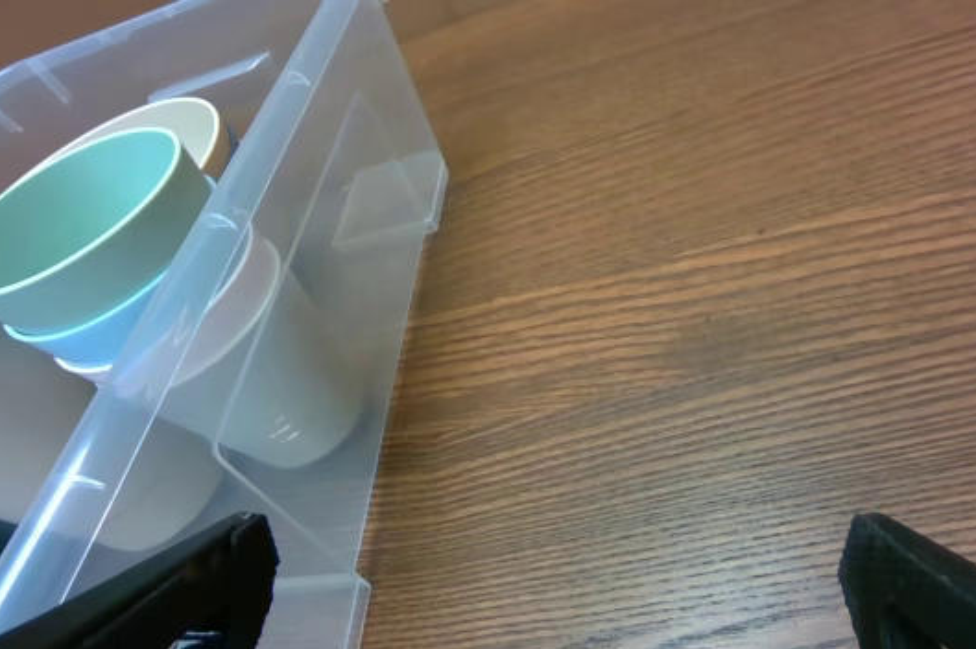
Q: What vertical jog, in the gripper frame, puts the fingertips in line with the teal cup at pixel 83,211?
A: 0.023 m up
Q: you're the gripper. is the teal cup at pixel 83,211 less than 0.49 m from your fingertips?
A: yes
